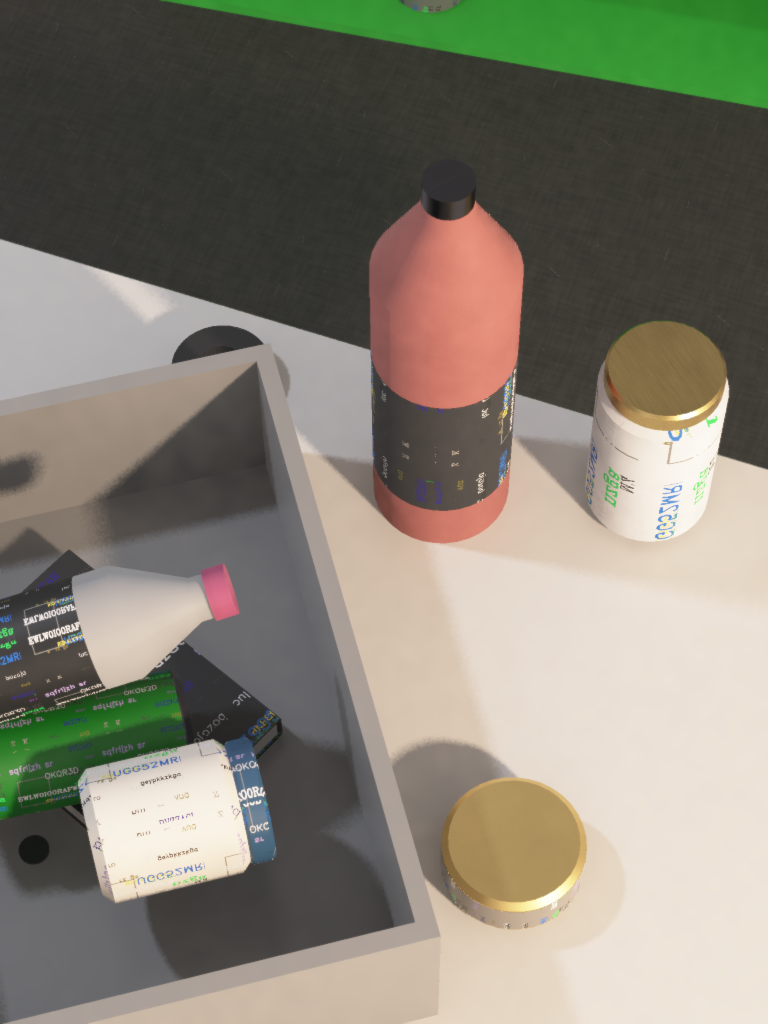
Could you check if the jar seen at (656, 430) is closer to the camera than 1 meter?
No.
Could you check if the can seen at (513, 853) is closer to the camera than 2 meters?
Yes.
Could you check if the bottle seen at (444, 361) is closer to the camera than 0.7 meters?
No.
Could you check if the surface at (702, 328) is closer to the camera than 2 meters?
No.
